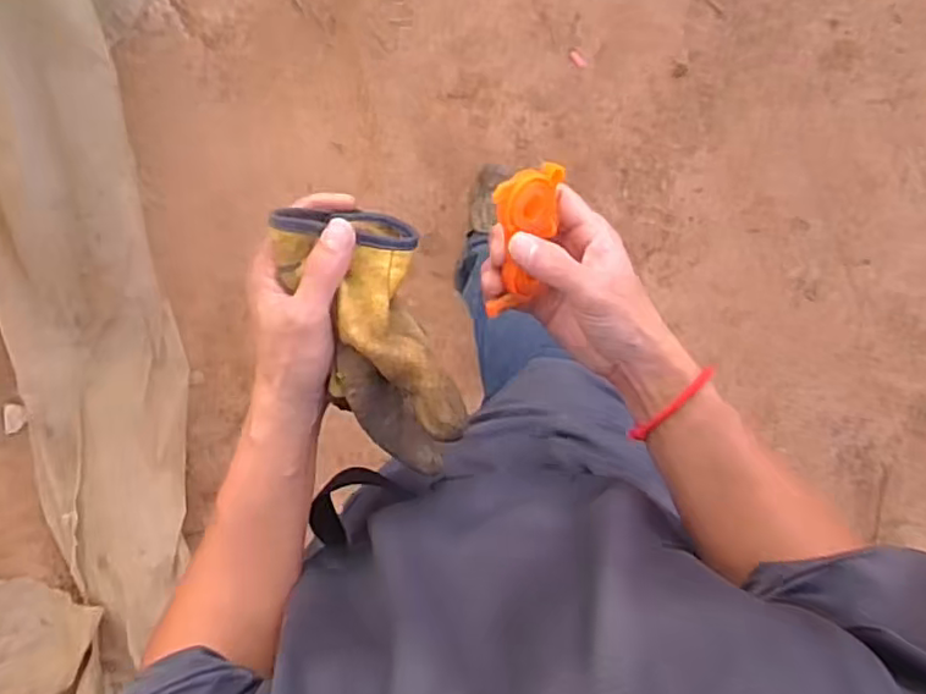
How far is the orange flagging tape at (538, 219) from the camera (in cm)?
43.6
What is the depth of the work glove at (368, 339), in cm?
43.6
